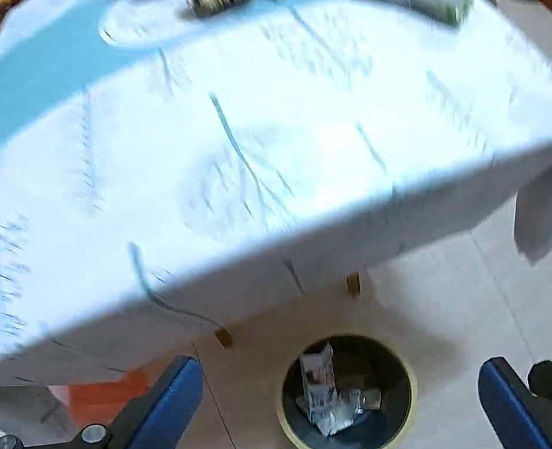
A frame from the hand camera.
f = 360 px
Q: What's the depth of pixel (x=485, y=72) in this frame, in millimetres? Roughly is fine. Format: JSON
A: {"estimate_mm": 268}
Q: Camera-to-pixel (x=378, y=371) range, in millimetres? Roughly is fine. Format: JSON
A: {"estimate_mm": 685}
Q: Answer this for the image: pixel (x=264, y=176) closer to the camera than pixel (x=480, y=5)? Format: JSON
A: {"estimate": true}
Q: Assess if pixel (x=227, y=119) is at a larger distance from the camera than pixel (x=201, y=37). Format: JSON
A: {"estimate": false}
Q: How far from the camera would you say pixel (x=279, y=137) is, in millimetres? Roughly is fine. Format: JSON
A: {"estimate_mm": 251}
